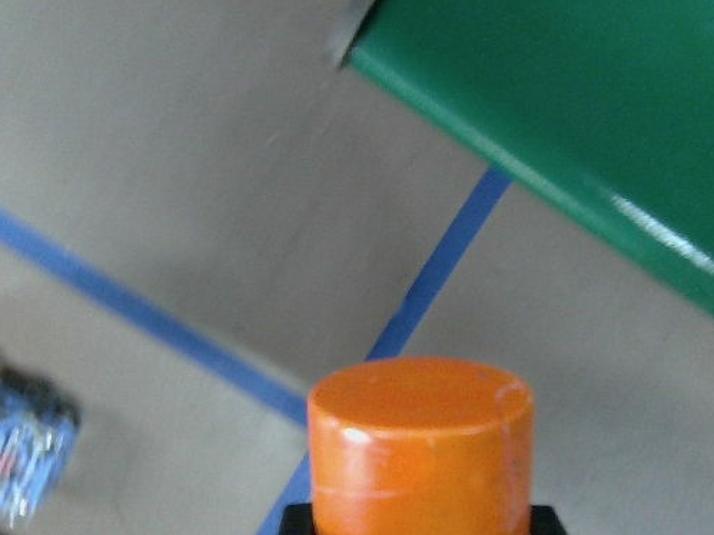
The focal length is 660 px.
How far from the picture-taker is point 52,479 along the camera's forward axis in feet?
0.77

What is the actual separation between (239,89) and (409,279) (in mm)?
91

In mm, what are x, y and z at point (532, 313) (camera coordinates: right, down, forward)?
(67, 18, 248)

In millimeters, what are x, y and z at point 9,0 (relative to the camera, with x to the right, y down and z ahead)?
(-119, -91, 233)

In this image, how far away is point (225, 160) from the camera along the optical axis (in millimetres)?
240

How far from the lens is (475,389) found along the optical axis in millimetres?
136

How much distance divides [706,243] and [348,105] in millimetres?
127

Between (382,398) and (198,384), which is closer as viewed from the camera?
(382,398)

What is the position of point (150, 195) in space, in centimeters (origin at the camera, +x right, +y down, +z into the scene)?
(-7.4, -2.6, 24.1)

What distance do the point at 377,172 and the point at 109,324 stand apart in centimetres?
11.2

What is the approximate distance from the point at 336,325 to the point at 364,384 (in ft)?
0.34

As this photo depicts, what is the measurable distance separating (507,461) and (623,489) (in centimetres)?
16.2

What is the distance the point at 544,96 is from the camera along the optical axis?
0.559 ft

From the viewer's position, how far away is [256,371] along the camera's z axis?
9.74 inches

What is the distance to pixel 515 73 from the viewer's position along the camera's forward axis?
6.68 inches

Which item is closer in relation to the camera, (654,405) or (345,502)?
(345,502)

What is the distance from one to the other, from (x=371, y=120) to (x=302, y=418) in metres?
0.11

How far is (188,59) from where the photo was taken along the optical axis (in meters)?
0.24

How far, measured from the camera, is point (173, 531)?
0.25 metres

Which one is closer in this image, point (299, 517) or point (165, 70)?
point (299, 517)

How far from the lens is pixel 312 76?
0.781 ft
